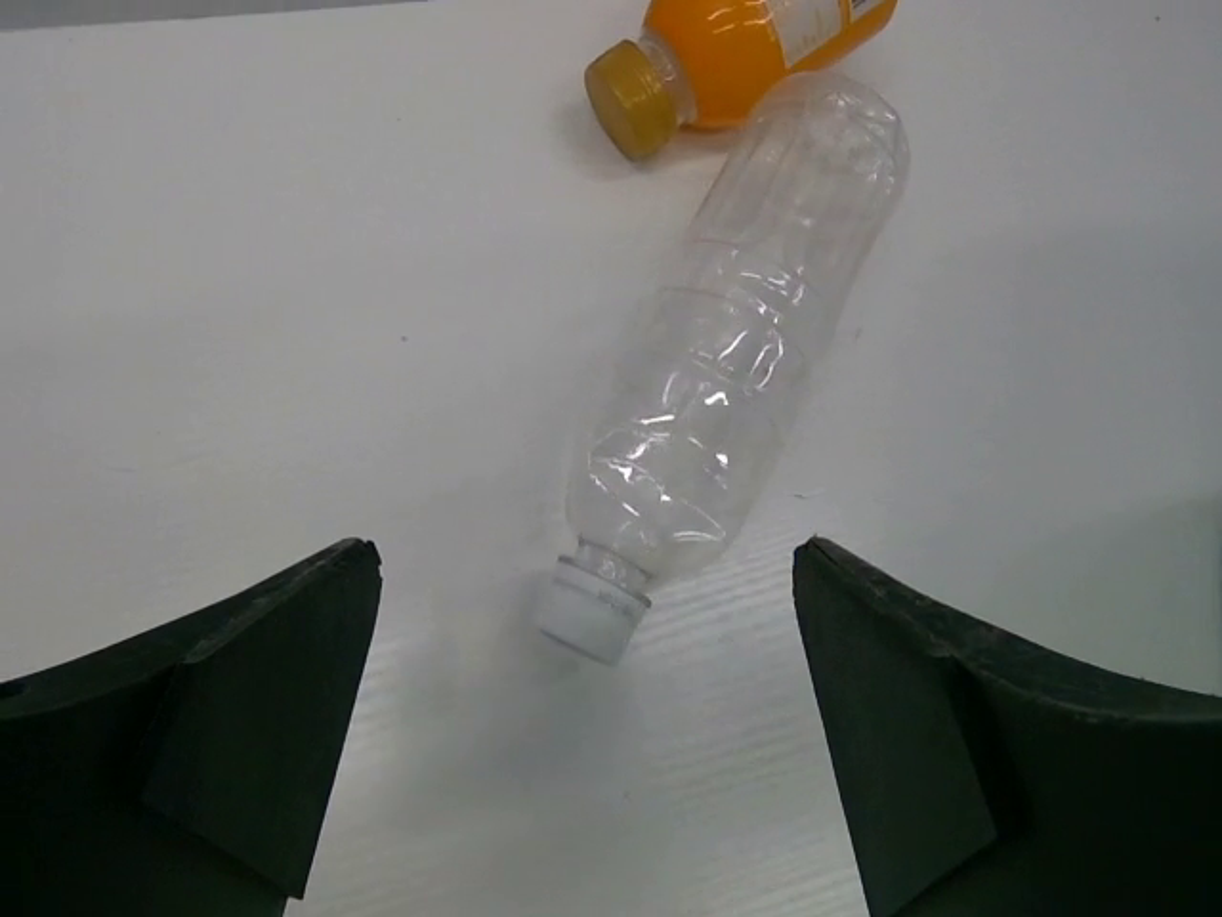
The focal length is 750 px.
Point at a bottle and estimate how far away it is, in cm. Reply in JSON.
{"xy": [697, 411], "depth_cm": 24.2}
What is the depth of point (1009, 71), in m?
0.360
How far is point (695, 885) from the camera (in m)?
0.240
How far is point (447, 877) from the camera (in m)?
0.231
